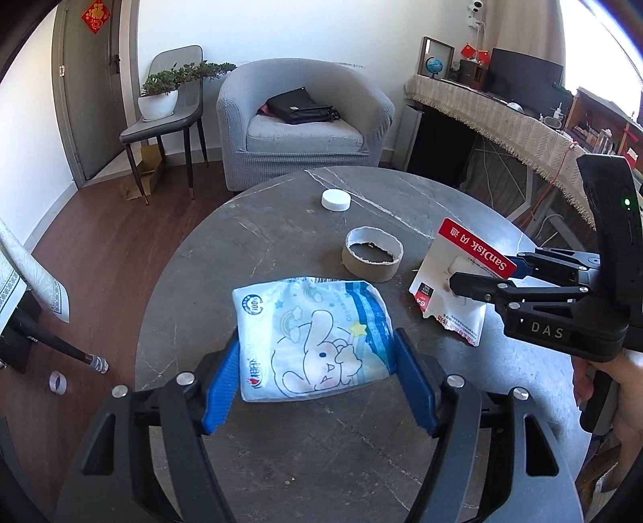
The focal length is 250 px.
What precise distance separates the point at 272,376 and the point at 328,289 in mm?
50

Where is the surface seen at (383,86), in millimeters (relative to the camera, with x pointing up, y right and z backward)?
(1136, 409, -1220)

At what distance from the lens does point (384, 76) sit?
3.816 ft

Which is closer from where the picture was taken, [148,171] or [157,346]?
[157,346]

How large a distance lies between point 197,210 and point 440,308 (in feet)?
3.82

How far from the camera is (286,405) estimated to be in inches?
4.92

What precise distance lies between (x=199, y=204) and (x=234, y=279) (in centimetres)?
110.8

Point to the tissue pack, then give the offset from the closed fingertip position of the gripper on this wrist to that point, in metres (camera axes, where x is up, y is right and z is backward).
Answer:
(314, 338), offset (0.003, -0.002, 0.023)

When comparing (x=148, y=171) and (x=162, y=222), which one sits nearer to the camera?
(x=162, y=222)

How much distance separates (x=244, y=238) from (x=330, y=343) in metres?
0.14

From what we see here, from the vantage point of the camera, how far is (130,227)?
0.96m

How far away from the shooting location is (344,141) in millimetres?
908

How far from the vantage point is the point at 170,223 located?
99.5cm

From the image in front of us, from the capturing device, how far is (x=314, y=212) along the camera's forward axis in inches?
9.77

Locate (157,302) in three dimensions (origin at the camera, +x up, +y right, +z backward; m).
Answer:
(-0.028, -0.124, -0.159)

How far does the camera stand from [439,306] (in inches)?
6.87

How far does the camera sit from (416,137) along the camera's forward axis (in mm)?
1241
